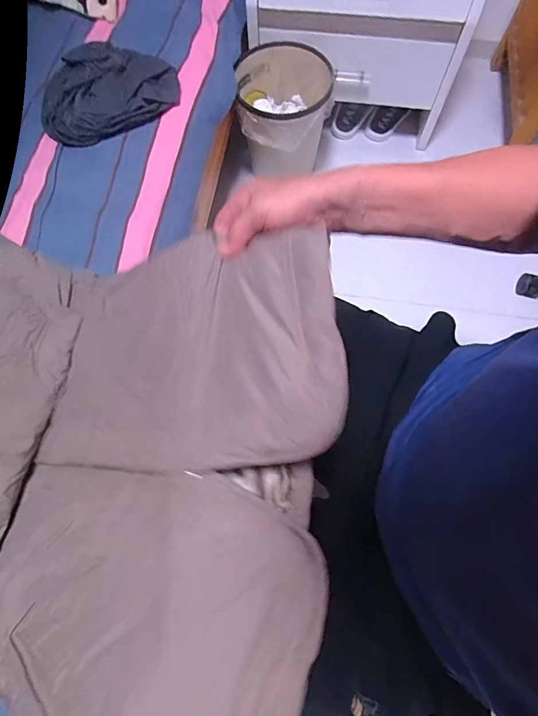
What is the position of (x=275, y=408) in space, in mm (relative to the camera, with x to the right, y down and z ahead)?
(5, 46, 366)

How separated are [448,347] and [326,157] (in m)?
0.83

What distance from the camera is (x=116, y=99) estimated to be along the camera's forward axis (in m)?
0.71

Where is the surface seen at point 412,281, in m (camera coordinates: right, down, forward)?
(0.365, -0.195, 1.025)

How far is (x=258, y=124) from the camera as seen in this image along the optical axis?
0.92 metres

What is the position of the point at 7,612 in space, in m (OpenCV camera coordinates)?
(-0.276, 0.268, 0.424)

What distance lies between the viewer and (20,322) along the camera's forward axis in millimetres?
540

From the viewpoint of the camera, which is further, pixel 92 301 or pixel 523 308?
pixel 523 308

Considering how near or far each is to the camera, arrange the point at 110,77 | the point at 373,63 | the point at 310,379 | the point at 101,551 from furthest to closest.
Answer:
1. the point at 373,63
2. the point at 110,77
3. the point at 101,551
4. the point at 310,379

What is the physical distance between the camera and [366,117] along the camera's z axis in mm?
1121

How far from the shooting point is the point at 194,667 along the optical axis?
0.33m

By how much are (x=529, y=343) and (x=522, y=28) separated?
1246 mm

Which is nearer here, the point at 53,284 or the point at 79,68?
the point at 53,284

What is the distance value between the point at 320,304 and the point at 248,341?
7.8cm

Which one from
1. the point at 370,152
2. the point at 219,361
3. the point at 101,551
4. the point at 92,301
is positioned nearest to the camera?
the point at 219,361

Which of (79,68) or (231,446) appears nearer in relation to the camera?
(231,446)

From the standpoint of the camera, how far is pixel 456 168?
364 mm

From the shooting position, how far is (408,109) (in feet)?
3.48

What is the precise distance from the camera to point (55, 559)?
45.2 centimetres

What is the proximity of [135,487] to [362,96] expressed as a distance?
108.1cm

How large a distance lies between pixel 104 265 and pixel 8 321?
0.578ft

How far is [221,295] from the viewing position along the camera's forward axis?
0.40 meters

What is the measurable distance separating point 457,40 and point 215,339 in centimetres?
97.4
